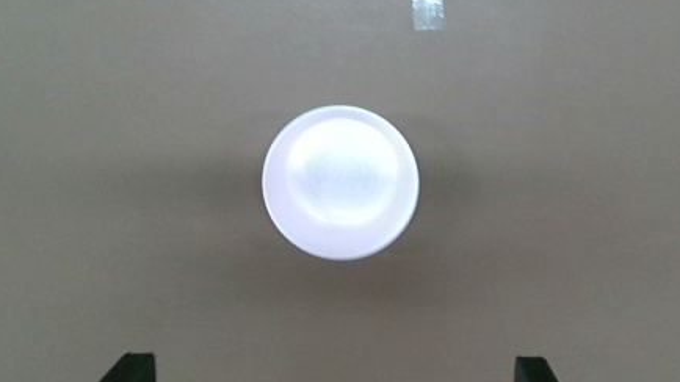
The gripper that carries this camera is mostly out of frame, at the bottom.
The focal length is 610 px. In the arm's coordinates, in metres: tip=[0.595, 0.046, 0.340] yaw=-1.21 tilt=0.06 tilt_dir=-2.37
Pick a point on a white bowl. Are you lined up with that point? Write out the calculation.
White bowl: pixel (342, 179)
Going straight down, the gripper lands at: (353, 152)
Offset right in the picture ~ -0.010 m
Offset up in the picture ~ -0.023 m
Picture right, in the arm's axes = (cos(yaw), sin(yaw)) = (cos(-1.21), sin(-1.21)) = (0.353, -0.936)
Picture up, in the arm's axes = (-sin(yaw), cos(yaw)) = (0.936, 0.353)
Move = offset right * picture right + offset up * picture up = -0.010 * (0.353, -0.936) + (-0.023) * (0.936, 0.353) = (-0.025, 0.001) m
New position = tip + move = (0.595, 0.046) + (-0.025, 0.001) = (0.570, 0.047) m
Distance to move = sqrt((-0.025)**2 + 0.001**2) = 0.025 m
Lined up (within 0.02 m)? 0.025 >= 0.02, so no
